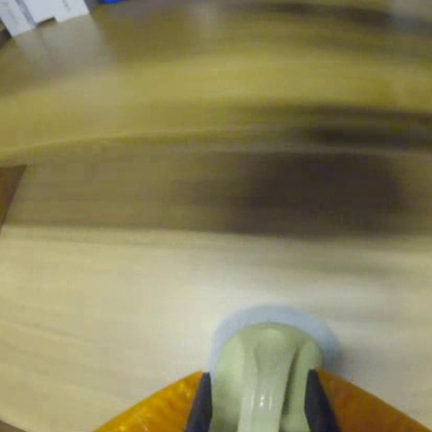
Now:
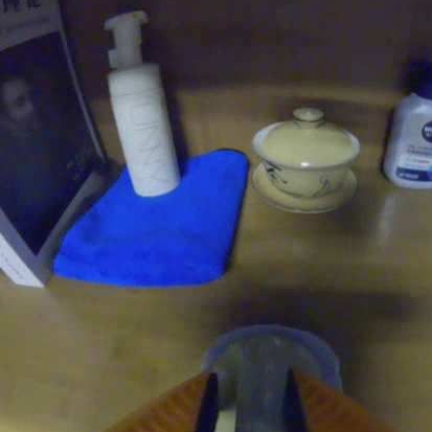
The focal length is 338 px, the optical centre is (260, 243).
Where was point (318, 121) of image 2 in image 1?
out of view
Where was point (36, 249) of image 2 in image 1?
out of view
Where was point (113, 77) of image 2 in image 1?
out of view
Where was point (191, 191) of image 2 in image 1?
out of view
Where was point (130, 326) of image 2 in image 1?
[177, 7]
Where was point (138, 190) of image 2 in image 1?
out of view
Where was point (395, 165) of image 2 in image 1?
out of view
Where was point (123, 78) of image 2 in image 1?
out of view
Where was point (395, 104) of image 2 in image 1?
out of view
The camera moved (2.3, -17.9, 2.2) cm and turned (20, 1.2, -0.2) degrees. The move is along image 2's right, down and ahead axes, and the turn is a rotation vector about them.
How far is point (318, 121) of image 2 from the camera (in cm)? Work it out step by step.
Same point in image 1: out of view, so can't triangulate
Depth by eye ≈ 23.9 cm
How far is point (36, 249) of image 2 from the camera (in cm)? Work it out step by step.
Same point in image 1: out of view, so can't triangulate
Depth by eye ≈ 21.7 cm
